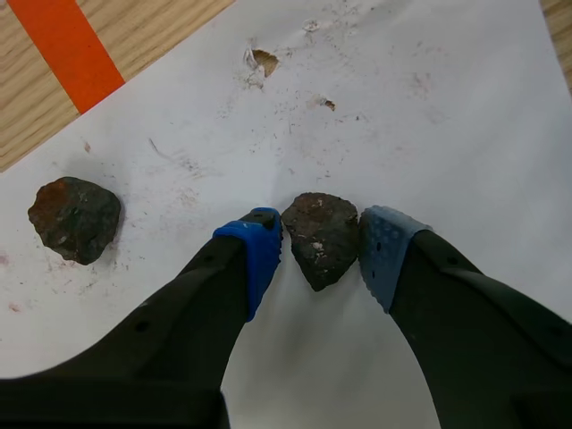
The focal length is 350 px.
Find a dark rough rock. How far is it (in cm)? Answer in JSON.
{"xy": [74, 214], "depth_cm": 11.1}
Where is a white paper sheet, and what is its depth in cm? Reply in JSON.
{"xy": [448, 130], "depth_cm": 10.6}
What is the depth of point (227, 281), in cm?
10.1
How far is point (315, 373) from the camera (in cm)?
13.5
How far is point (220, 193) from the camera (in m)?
0.119
